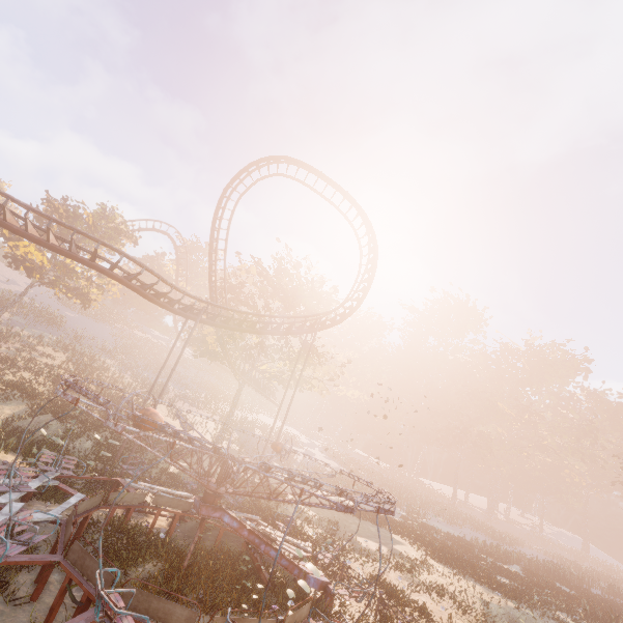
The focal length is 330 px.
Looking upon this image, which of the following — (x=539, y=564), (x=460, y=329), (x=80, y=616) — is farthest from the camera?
(x=460, y=329)

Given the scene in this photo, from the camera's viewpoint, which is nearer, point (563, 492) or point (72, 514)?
point (72, 514)

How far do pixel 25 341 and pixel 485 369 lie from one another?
69.1 m

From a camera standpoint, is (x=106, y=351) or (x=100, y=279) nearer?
(x=100, y=279)

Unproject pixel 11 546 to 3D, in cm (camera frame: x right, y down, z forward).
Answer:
(-522, 410, 564)

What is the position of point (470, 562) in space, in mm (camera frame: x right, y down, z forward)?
(10506, 16668, 22037)

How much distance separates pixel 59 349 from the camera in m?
35.3

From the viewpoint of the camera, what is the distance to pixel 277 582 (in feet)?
35.1

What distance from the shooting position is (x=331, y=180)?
26582 mm

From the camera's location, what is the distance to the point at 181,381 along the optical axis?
5179cm

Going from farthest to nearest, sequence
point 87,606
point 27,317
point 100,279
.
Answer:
1. point 27,317
2. point 100,279
3. point 87,606

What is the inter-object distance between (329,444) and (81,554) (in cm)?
5385

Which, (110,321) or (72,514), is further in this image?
(110,321)

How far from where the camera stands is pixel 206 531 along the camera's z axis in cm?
1399

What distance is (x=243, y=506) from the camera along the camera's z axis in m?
15.9

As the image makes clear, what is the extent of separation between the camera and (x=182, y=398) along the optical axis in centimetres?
4131

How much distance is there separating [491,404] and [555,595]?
3672 cm

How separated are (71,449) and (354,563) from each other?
51.3ft

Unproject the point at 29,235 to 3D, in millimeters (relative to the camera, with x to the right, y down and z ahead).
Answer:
(-12624, -3366, 14654)

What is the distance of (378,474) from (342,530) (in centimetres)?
3502

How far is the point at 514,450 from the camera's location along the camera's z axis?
54.9m

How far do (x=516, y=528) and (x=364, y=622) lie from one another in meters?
80.8

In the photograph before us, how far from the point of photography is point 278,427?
4985 centimetres
